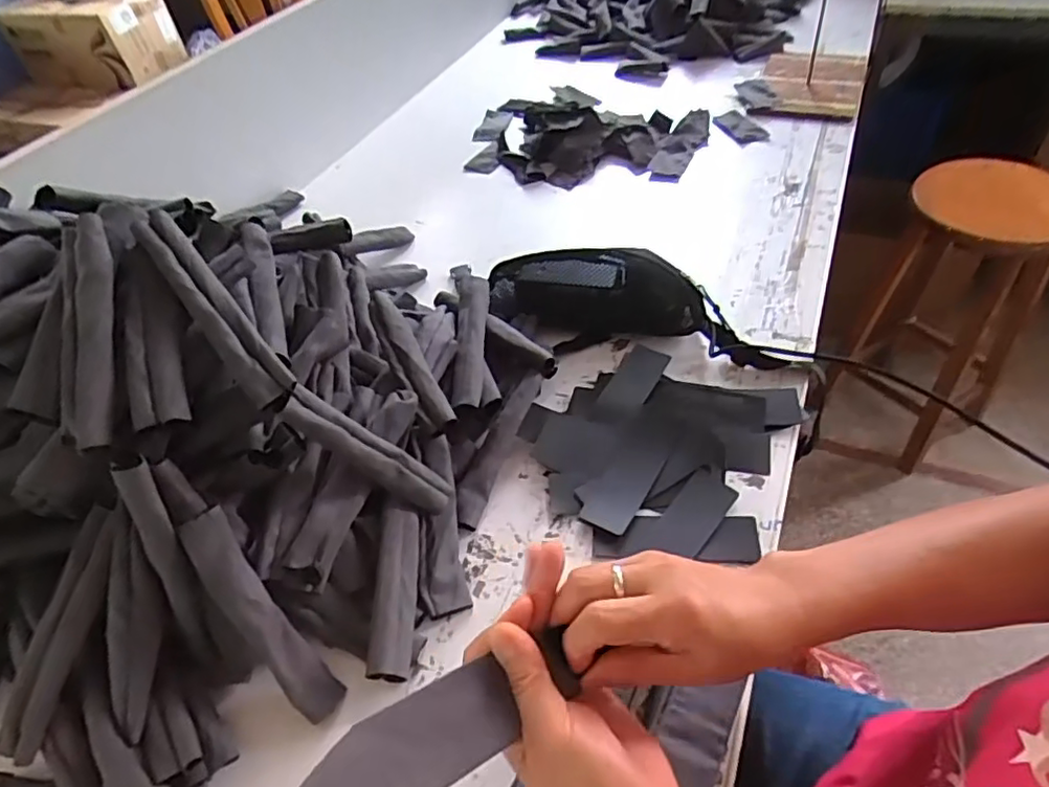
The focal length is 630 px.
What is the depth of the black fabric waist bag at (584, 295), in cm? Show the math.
Opposite edges: (492, 295), (703, 296)
Physical span ≈ 26.1 cm
Apparent span = sqrt((703 - 492)^2 + (296 - 295)^2) = 211 px
Depth = focal length * physical span / apparent span = 630 * 26.1 / 211 = 77.9 cm
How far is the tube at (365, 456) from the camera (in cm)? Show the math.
Opposite edges: (286, 402), (446, 504)
Physical span ≈ 16.2 cm
Apparent span = sqrt((446 - 286)^2 + (504 - 402)^2) = 190 px
Depth = focal length * physical span / apparent span = 630 * 16.2 / 190 = 53.7 cm
